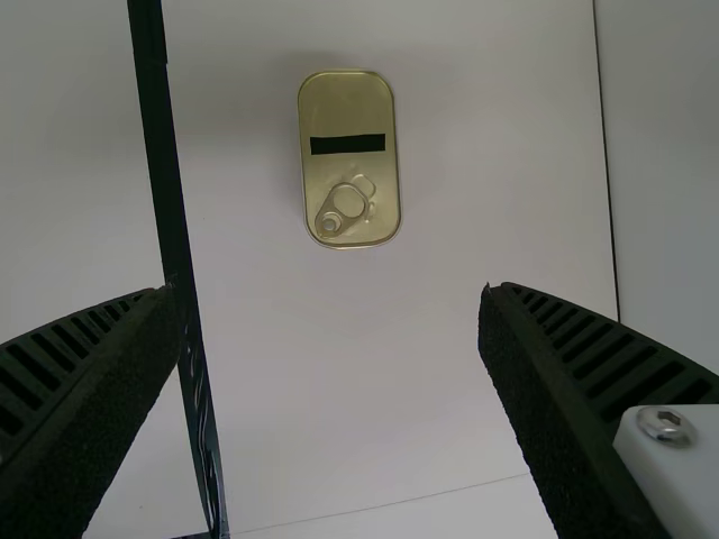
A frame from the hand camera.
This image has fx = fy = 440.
Q1. depth from camera for the SPAM tin at [349, 201]
In mm, please. No need to be exact.
A1. 253

Q2. I'm wondering how far the spot at [47, 85] is from the SPAM tin at [349, 201]. In mm, please. No need to be exact.
A2. 201

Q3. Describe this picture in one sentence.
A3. A gold-coloured tin with a ring pull and a black bar across it is on a white surface, with a long black strip to its left and two dark, ridged gripper fingers in the foreground.

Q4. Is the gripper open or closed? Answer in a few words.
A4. It is open.

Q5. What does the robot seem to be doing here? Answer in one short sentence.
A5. It seems to be reaching down to pick something up from a white surface.

